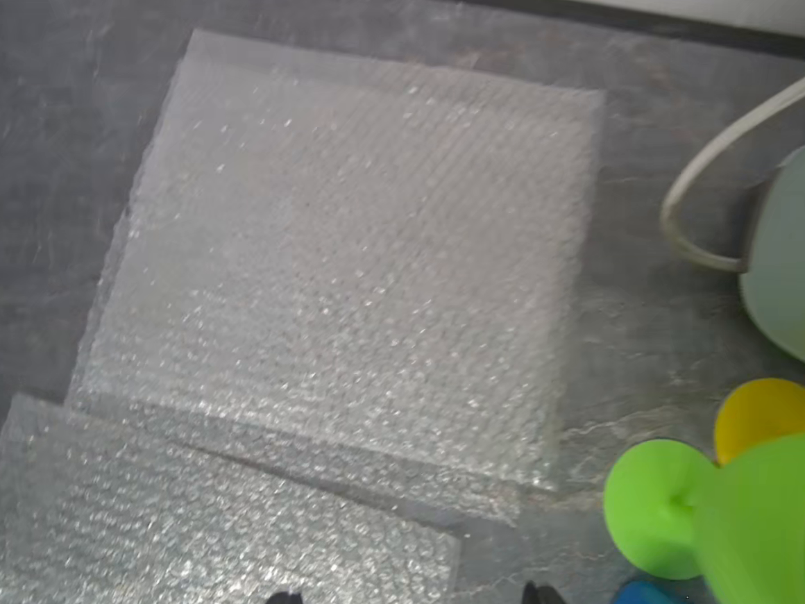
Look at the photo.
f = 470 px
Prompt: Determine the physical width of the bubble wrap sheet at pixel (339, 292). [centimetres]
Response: 31 centimeters

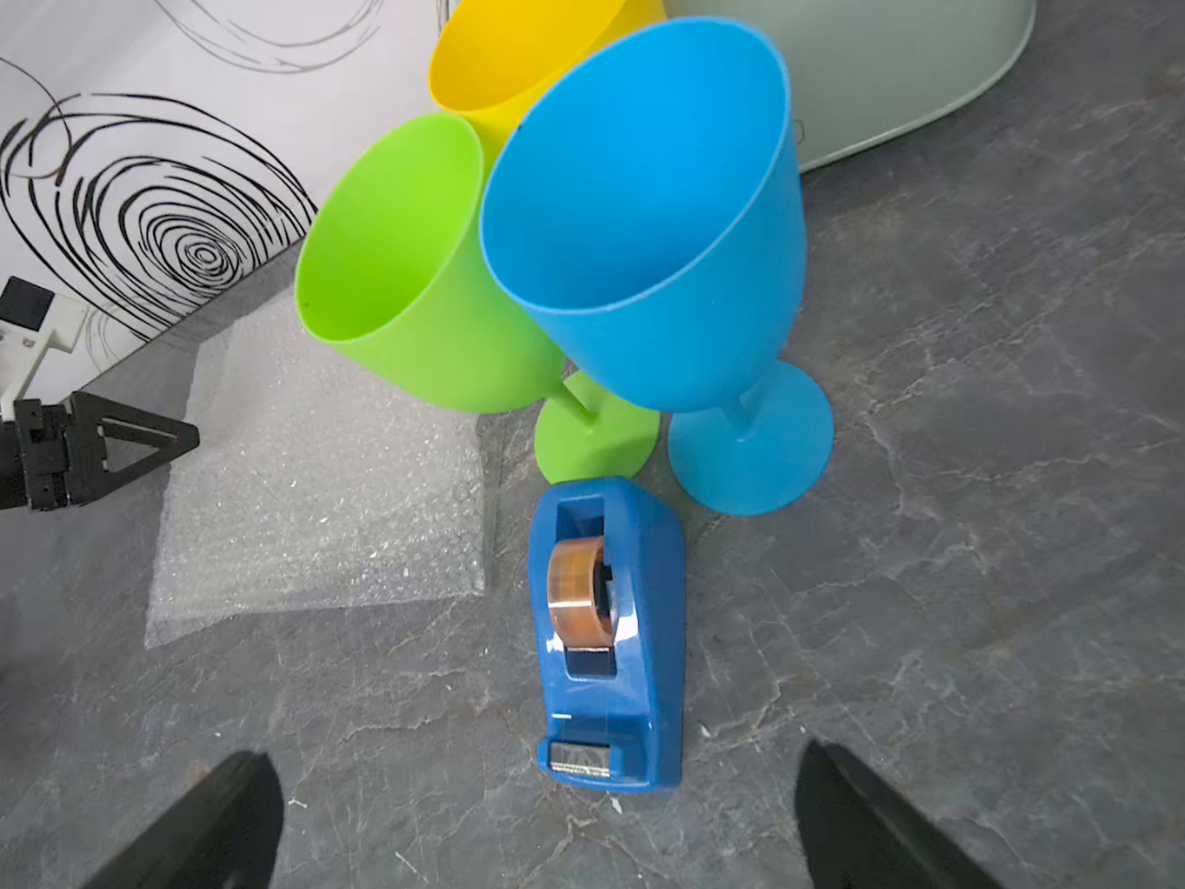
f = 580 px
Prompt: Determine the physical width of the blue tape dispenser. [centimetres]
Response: 6 centimeters

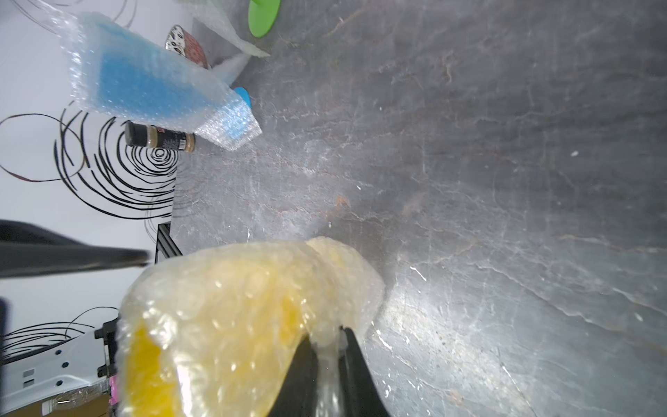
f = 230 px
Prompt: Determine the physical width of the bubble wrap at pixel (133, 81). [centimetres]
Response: 8 centimeters

